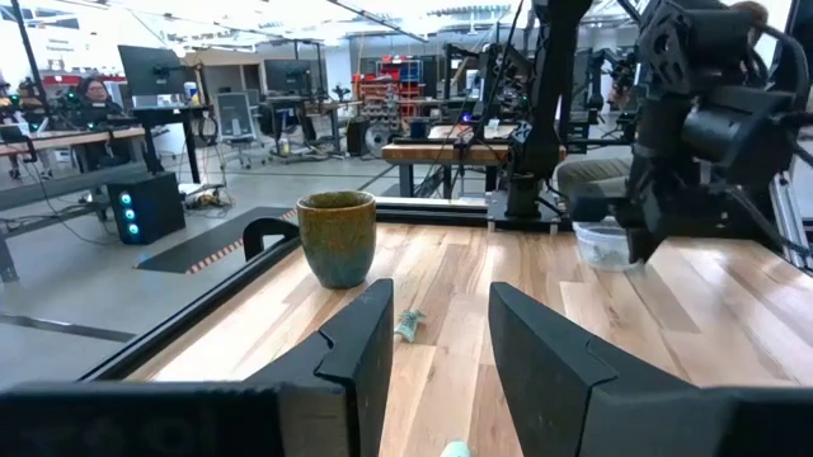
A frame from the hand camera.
Q: Estimate how much forward motion is left before the fingertips draw even with the brown opaque cup located at (x=337, y=213). Measure in centimetres. Format: JSON
A: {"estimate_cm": 37.8}
Q: gripper has to go right for the brown opaque cup located at (x=337, y=213)? Format: JSON
A: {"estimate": false}
